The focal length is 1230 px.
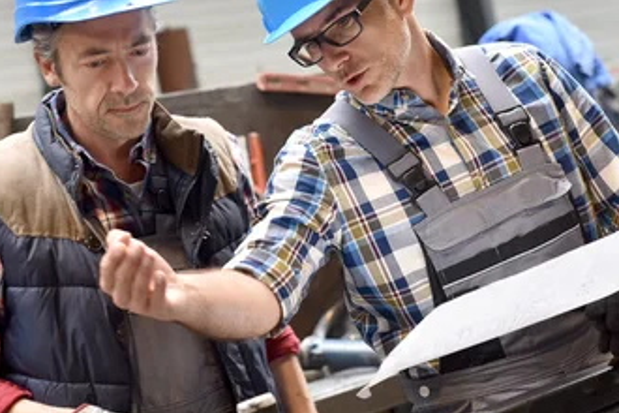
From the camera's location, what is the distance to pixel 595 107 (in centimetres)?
172

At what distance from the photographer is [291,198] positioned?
160cm

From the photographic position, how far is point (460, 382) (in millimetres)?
1600

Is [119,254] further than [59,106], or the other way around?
[59,106]

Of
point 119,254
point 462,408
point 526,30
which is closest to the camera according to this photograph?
point 119,254

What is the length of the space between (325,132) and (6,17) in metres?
5.60

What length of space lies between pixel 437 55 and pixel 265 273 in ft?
1.36

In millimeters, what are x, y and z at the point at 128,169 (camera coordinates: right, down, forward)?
(-257, -52, 1747)

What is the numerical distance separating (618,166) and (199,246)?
59cm

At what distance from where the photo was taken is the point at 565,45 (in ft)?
12.9

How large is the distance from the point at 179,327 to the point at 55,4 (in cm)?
47

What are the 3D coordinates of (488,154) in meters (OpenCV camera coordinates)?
(0.24, -0.07, 1.64)

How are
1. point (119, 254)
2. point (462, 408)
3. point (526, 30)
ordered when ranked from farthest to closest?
point (526, 30) > point (462, 408) > point (119, 254)

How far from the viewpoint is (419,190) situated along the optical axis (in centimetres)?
160

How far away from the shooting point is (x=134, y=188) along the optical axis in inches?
67.5

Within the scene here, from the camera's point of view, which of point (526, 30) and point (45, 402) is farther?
point (526, 30)

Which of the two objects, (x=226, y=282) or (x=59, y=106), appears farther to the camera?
(x=59, y=106)

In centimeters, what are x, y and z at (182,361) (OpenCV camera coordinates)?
(-17, 21, 168)

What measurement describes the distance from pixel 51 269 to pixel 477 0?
7306 mm

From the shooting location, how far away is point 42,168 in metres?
1.67

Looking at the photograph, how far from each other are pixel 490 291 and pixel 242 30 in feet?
21.8

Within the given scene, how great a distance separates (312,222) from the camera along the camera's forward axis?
62.6 inches

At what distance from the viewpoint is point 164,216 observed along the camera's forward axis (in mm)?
1716
